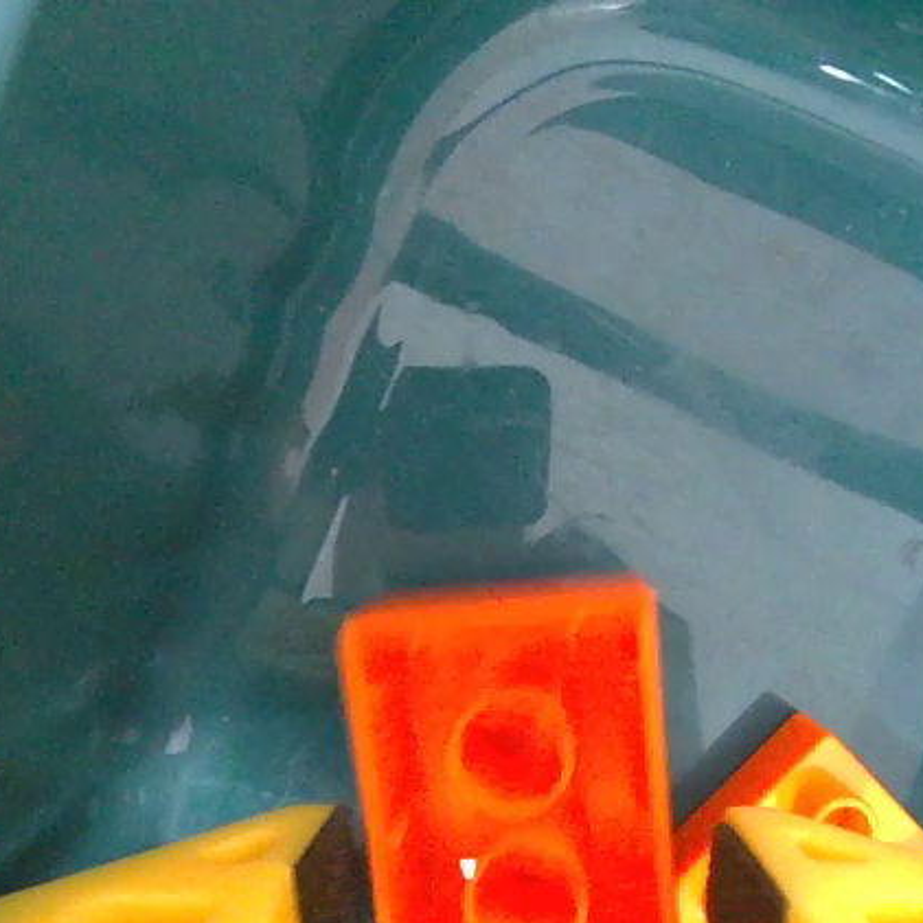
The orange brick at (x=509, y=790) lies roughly 10 millimeters from the fingertips.
